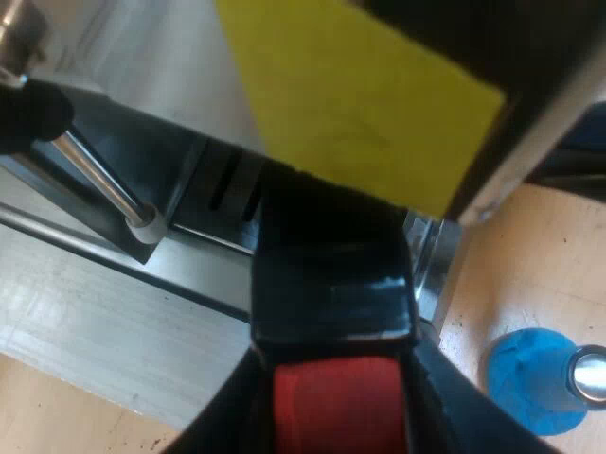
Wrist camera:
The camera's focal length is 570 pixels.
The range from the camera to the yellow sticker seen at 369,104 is 57 mm.
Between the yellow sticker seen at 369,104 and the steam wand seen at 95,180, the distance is 142 mm.
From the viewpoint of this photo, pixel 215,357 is 242 mm away.
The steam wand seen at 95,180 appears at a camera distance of 179 mm.
